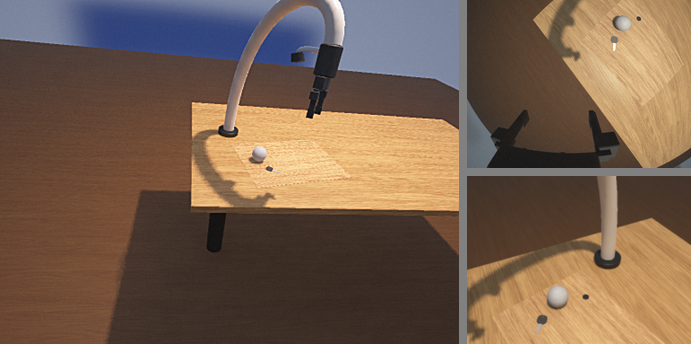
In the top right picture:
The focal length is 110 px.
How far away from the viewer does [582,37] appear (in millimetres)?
372

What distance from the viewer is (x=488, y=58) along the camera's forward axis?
142.8cm

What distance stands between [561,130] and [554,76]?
922 millimetres

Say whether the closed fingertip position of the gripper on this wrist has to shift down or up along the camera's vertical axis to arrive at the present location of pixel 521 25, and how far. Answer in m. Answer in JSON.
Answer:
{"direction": "up", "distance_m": 0.834}

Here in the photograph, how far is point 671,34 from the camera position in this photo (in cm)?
28.5

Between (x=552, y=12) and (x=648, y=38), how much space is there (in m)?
0.393

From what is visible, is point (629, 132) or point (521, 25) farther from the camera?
point (521, 25)

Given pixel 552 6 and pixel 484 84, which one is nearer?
pixel 552 6

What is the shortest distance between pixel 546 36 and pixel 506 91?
170.4 centimetres

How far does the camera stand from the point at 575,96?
132.7 cm

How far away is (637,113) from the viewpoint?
0.436 m

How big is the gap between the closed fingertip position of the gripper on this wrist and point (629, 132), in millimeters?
508

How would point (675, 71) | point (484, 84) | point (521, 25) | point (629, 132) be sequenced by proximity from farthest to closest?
point (484, 84)
point (521, 25)
point (629, 132)
point (675, 71)

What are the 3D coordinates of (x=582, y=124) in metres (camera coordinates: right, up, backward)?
(0.049, -0.597, -1.476)

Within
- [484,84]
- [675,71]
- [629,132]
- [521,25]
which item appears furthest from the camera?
[484,84]

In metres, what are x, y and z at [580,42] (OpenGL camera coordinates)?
(0.005, 0.157, -0.380)

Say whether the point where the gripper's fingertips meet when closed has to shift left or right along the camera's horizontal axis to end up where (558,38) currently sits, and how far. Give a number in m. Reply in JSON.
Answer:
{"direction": "left", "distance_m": 0.052}

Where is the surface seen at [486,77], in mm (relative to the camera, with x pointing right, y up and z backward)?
(-1922, 142, -1596)

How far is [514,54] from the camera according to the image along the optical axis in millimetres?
1287

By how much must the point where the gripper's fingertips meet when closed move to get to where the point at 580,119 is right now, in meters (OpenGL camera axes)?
(0.054, -0.462, -1.303)

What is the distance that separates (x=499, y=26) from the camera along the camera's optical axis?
1.170 meters

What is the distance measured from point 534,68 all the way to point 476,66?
181.8 cm

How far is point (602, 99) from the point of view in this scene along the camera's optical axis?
0.445 m

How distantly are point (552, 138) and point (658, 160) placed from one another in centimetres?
171.4

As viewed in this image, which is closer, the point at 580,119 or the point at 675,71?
the point at 675,71

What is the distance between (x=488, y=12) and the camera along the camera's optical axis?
110.1cm

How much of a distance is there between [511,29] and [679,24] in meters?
1.773
